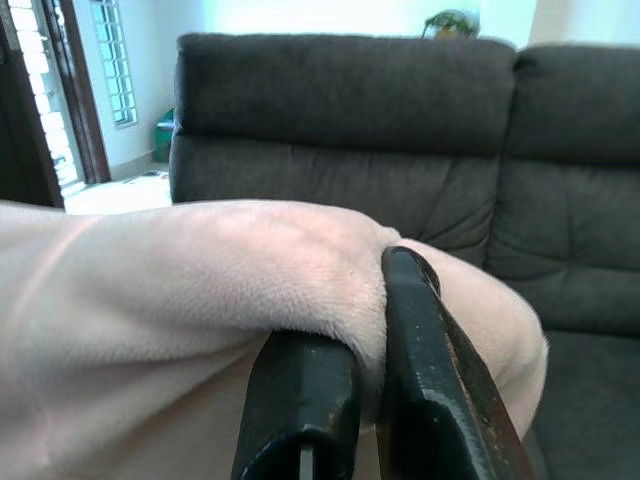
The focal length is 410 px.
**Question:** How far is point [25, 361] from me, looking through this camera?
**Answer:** 8 centimetres

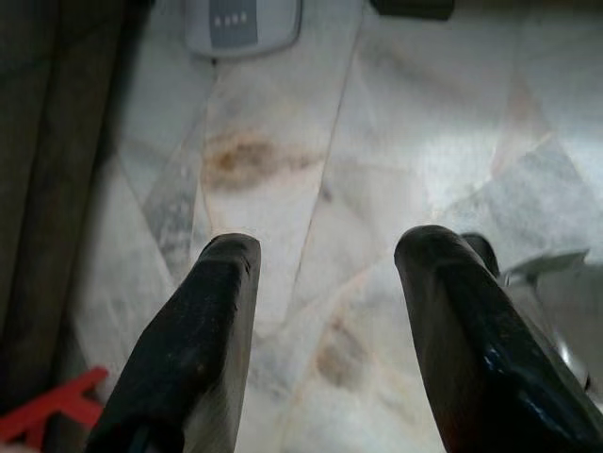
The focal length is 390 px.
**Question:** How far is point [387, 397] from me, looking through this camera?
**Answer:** 61 centimetres

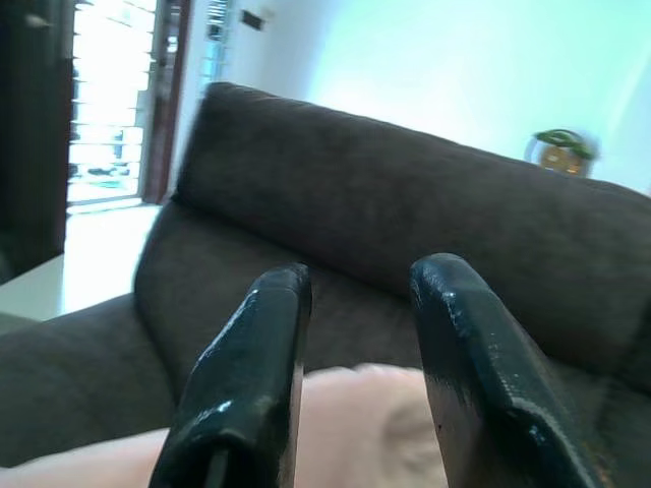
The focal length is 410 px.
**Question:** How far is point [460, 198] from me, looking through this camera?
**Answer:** 49 centimetres

